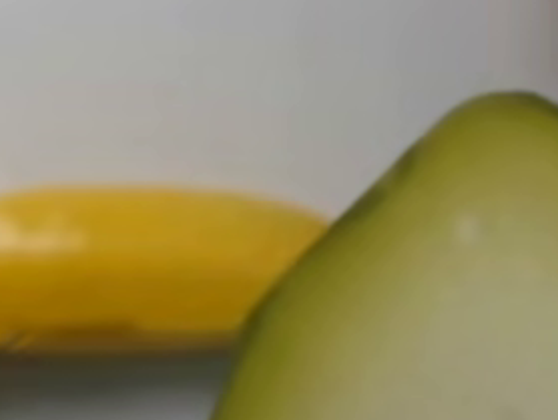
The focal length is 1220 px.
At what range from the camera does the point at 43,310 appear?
0.805 feet

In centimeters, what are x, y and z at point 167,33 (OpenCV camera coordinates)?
(-2.4, -3.9, 27.8)

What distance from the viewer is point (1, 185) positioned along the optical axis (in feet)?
0.904

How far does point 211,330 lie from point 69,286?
0.029 m

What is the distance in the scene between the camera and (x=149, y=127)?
0.911 feet

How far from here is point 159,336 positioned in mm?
250

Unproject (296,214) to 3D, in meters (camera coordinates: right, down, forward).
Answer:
(0.004, 0.001, 0.259)

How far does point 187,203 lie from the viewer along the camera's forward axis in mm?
252

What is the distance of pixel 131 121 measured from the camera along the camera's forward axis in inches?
10.93

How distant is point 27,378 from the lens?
0.273 m

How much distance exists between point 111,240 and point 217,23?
61 millimetres

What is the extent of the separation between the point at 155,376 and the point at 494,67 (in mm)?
102

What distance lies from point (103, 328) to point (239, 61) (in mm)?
69

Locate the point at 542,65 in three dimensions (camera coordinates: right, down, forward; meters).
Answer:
(0.059, -0.032, 0.272)

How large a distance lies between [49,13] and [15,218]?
5.4 centimetres

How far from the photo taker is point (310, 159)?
0.276m

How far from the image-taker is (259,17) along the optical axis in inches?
10.94
